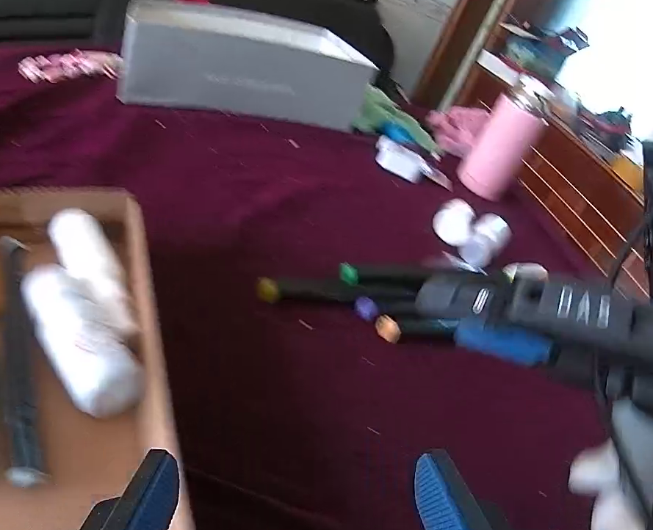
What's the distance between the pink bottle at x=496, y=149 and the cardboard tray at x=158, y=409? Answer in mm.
521 millimetres
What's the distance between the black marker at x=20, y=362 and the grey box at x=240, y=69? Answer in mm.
385 millimetres
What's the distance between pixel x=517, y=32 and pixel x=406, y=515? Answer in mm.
1379 millimetres
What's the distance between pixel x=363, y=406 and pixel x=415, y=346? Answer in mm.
75 millimetres
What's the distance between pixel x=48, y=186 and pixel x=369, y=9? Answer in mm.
1534 millimetres
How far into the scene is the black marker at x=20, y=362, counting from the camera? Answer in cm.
17.3 centimetres
